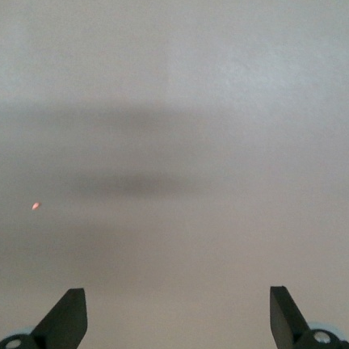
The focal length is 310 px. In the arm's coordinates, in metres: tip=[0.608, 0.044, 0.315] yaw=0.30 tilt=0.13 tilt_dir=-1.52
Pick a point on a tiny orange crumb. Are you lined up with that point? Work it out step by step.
Tiny orange crumb: pixel (36, 205)
Going straight down, the gripper lands at: (196, 165)
Error right in the image: about -0.256 m
Error up in the image: about -0.062 m
Image right, in the arm's axes = (cos(yaw), sin(yaw)) = (cos(0.30), sin(0.30)) = (0.955, 0.296)
Image up, in the arm's axes = (-sin(yaw), cos(yaw)) = (-0.296, 0.955)
Move = error right * image right + error up * image up = -0.256 * (0.955, 0.296) + (-0.062) * (-0.296, 0.955) = (-0.226, -0.135) m
New position = tip + move = (0.608, 0.044) + (-0.226, -0.135) = (0.382, -0.091) m
Length of the move = sqrt((-0.226)^2 + (-0.135)^2) = 0.263 m
Lined up (within 0.02 m)? 0.263 >= 0.02, so no
